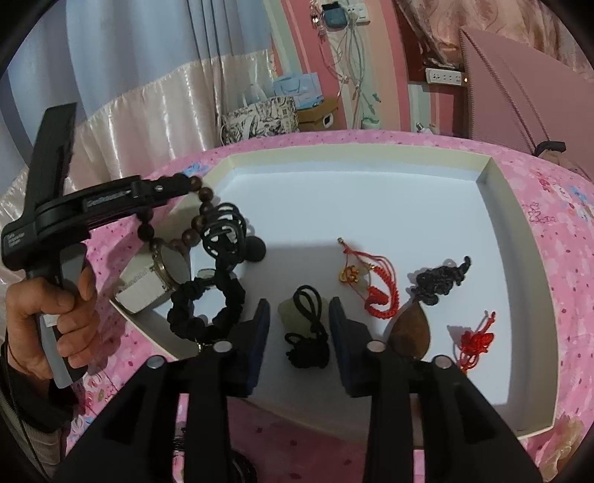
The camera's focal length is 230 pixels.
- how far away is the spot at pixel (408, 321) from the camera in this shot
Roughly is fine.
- About 11 cm
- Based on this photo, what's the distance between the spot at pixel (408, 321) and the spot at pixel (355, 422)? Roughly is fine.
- About 6 cm
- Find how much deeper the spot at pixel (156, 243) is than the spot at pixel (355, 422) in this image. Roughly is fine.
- About 10 cm
